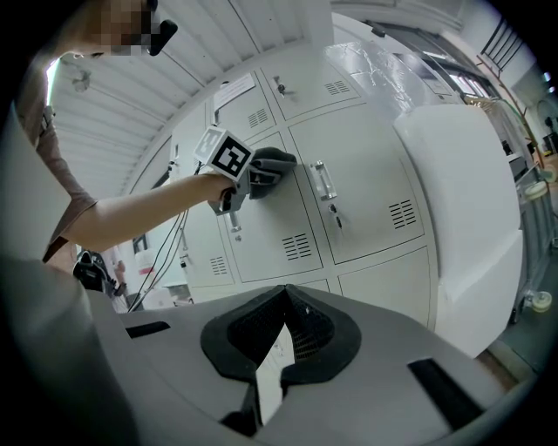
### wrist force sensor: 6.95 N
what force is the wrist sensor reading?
6.95 N

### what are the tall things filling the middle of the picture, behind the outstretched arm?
they're light grey metal lockers with vented doors.

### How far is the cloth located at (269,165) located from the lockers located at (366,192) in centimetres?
24.2 centimeters

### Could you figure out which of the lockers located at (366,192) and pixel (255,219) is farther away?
Pixel (255,219)

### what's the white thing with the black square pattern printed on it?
a cube with a fiducial marker

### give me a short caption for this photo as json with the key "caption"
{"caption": "a person's outstretched arm with a marker cube in front of tall metal cabinets, seen through a fisheye lens"}

